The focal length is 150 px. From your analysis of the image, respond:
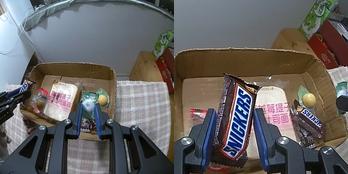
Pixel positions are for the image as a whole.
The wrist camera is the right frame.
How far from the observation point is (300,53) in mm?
260

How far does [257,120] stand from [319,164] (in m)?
0.057

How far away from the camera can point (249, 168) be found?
18.6 centimetres

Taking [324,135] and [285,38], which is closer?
[324,135]

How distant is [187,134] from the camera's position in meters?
0.179

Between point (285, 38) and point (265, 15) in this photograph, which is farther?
point (285, 38)

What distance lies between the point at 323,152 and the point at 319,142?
0.196 m

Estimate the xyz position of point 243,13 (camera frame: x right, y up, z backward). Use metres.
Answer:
(-0.069, 0.332, -0.612)

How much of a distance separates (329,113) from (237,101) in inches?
8.31

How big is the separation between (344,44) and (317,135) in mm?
629

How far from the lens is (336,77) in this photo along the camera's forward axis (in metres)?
0.379

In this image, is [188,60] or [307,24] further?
[307,24]

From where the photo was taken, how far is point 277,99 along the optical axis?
0.221 m

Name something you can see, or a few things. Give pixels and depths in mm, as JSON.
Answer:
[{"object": "small Snickers", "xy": [310, 121], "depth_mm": 238}, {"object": "open cardboard box", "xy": [238, 56], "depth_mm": 216}]

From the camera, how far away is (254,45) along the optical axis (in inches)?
34.14

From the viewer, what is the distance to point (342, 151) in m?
0.273

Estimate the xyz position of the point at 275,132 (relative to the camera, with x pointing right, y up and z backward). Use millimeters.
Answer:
(10, -30, -96)

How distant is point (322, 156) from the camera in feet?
0.235
